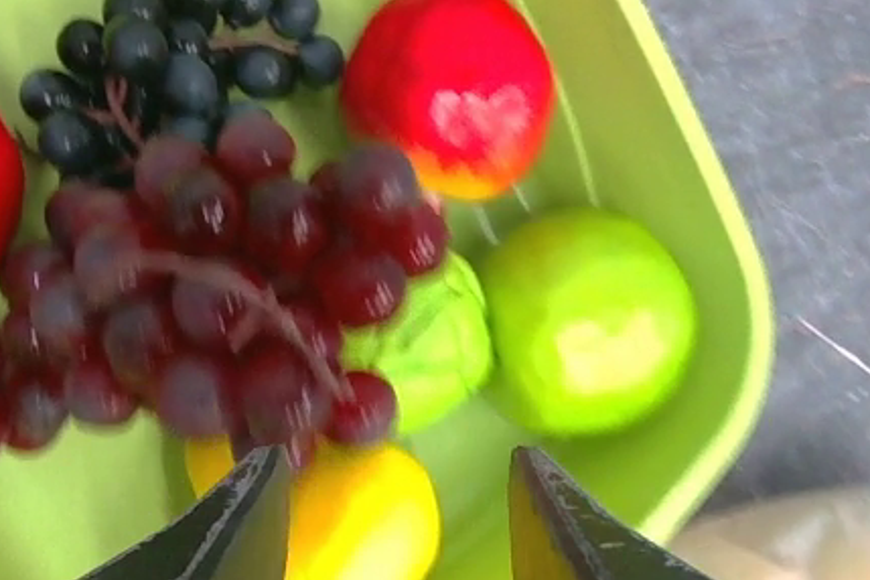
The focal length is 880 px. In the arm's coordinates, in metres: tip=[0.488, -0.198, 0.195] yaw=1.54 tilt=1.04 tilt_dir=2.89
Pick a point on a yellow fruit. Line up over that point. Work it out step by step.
Yellow fruit: pixel (361, 505)
Spot straight below the gripper: (228, 463)
Error right in the image ≈ 0.029 m
Error up in the image ≈ -0.012 m
Image right, in the arm's axes = (cos(yaw), sin(yaw)) = (cos(1.54), sin(1.54)) = (0.031, 1.000)
Image up, in the arm's axes = (-sin(yaw), cos(yaw)) = (-1.000, 0.031)
Move = error right × image right + error up × image up = 0.029 × (0.031, 1.000) + (-0.012) × (-1.000, 0.031) = (0.013, 0.029) m
Goal = tip + move = (0.488, -0.198) + (0.013, 0.029) = (0.501, -0.169) m
Length of the move = √(0.013² + 0.029²) = 0.032 m
Lined up before moving (within 0.02 m)? 0.032 ≥ 0.02, so no
